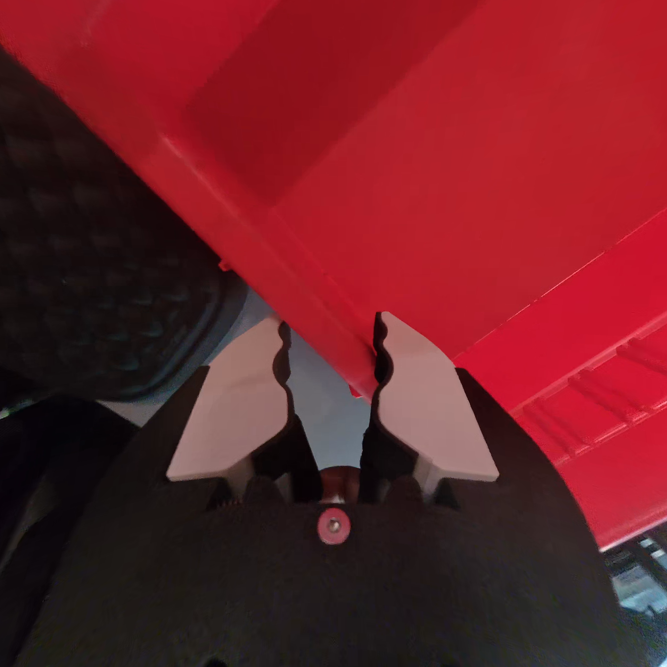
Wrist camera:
- For this image, determine the depth of the spot at pixel (37, 432).
- 9.4 inches
- I need to know: is the spot at pixel (410, 420) nearer the camera than the spot at pixel (505, 294) is? (yes/no)
- Yes
- Tell me the distance from the viewpoint to the spot at pixel (657, 307).
- 5.7 inches
- If you stretched a string from the spot at pixel (37, 432) straight to the spot at pixel (116, 465), how long would it be?
- 10.8 inches
- depth of the spot at pixel (116, 465)
- 2.5 inches
- How far does the spot at pixel (160, 444) lie from the point of view of this shot?
- 2.7 inches
- what is distance of the spot at pixel (315, 262) to the camera
- 5.9 inches
